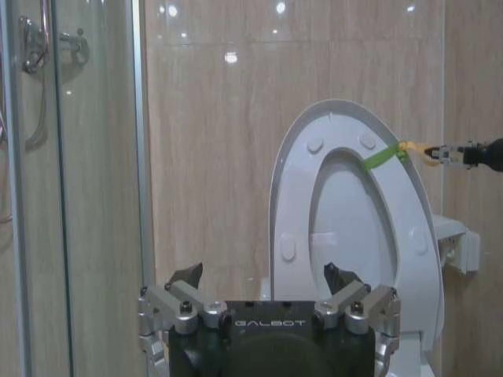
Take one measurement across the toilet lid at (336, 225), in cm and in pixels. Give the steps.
Physical span ≈ 37.6 cm
Edge pixels: (269, 225), (431, 225)
Span in pixels = 431 − 269 = 162 px
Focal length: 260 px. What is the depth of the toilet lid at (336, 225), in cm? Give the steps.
Depth = focal length × physical span ÷ span in pixels = 260 × 37.6 ÷ 162 = 60.3 cm
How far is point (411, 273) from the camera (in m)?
0.575
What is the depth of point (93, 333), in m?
0.687
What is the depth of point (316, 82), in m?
0.932
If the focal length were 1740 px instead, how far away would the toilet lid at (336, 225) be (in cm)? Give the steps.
Depth = focal length × physical span ÷ span in pixels = 1740 × 37.6 ÷ 162 = 403.9 cm
